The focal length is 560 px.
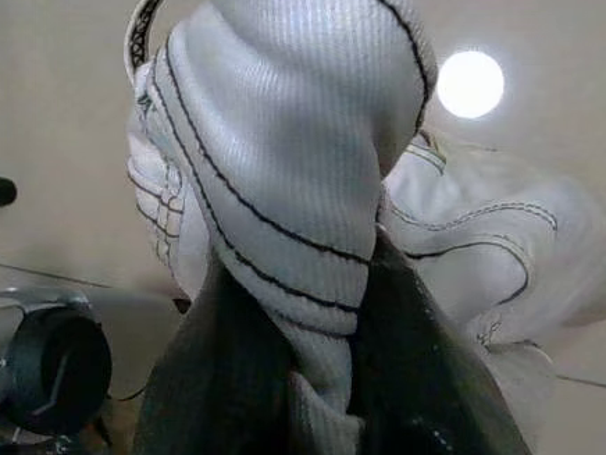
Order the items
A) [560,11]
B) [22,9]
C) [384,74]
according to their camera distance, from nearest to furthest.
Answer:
[384,74]
[560,11]
[22,9]

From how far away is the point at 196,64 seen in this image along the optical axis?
69 mm

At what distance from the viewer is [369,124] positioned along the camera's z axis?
6.2 cm

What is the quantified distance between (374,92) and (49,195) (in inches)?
31.18

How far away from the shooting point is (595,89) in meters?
0.59

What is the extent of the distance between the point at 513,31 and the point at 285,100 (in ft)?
2.00

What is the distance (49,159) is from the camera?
0.75 m

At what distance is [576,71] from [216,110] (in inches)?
24.21

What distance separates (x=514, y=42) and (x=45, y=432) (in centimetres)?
56.4

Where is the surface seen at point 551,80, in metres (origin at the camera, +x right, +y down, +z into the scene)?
(0.256, -0.153, 0.595)

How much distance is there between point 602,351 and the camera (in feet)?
2.05

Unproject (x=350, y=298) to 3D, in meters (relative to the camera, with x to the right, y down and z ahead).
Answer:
(0.005, 0.008, 0.064)

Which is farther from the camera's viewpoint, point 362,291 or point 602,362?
point 602,362

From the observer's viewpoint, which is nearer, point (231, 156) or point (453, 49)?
point (231, 156)

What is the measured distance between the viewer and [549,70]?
0.59m

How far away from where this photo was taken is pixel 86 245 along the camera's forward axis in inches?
29.96

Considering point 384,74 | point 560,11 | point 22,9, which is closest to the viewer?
point 384,74

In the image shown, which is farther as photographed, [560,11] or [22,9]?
[22,9]

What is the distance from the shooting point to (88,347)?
412 millimetres

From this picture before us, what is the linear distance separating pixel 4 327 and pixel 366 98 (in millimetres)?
393

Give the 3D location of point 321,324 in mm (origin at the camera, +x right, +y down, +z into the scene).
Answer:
(2, 11, 63)

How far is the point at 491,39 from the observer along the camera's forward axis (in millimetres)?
602
